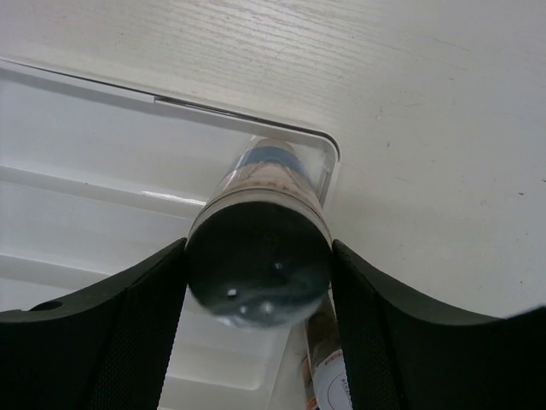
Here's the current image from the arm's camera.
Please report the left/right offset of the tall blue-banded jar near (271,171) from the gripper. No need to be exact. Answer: Right: 5 mm
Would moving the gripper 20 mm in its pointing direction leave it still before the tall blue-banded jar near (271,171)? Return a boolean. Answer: True
